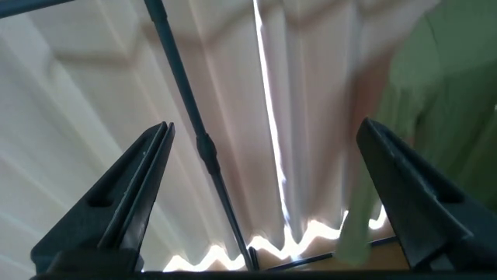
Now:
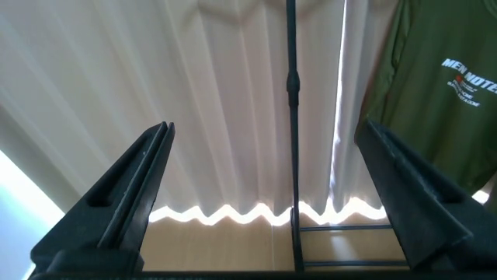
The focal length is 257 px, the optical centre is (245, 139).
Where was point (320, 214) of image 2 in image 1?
[280, 248]
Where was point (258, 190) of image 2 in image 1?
[208, 234]
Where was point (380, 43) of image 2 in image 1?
[309, 68]
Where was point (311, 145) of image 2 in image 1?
[254, 184]
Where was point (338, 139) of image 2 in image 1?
[283, 178]
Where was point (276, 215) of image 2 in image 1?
[231, 258]
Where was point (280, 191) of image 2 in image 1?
[228, 233]
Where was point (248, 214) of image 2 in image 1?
[201, 263]
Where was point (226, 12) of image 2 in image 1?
[103, 55]
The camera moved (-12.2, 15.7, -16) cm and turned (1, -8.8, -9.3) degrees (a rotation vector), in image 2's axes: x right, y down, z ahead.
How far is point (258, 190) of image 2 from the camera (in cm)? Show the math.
Match in image 1: (208, 234)
Lens distortion: small
With the camera's turn undone = (208, 234) rotated by (-1, 8.8, 9.3) degrees = (232, 234)
Disparity in y = 234 - 190 = 44 px
Pixels from centre = 234 - 139 = 95 px
Depth = (focal length * move down - pixels from centre * move ahead) / disparity = (257 * 15.7 - 95 * (-16)) / 44 = (4034.9 - (-1520)) / 44 = 5554.9 / 44 = 126.2 cm
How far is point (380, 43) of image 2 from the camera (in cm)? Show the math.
Match in image 1: (309, 68)
Lens distortion: small
With the camera's turn undone = (309, 68) rotated by (-1, 8.8, 9.3) degrees = (363, 84)
Disparity in y = 84 - 43 = 41 px
Pixels from centre = 84 - 139 = -55 px
Depth = (focal length * move down - pixels from centre * move ahead) / disparity = (257 * 15.7 - (-55) * (-16)) / 41 = (4034.9 - 880) / 41 = 3154.9 / 41 = 76.9 cm
